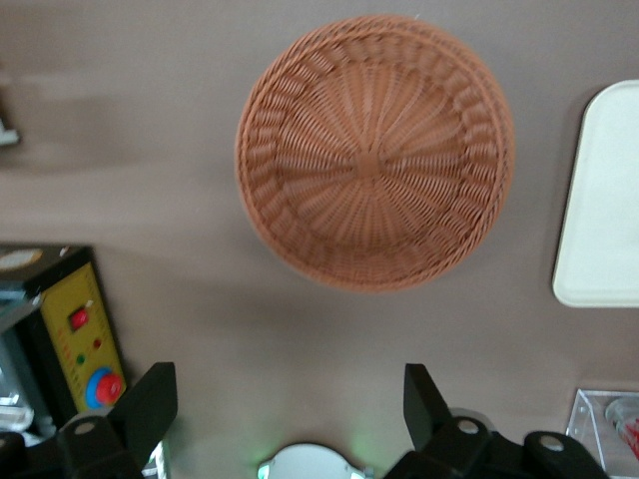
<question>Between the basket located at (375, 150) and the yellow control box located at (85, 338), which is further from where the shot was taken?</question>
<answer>I'd go with the yellow control box.</answer>
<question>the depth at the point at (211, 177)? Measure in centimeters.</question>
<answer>I'd estimate 49.5cm.</answer>
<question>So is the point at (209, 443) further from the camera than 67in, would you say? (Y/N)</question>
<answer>N</answer>
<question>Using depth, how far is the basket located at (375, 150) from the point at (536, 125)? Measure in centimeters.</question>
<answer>Close to 17.8cm.</answer>
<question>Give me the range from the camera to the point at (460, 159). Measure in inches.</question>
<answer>The camera is 17.0in from the point at (460, 159).</answer>
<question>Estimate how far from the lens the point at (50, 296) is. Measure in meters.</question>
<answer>Close to 0.480m.</answer>
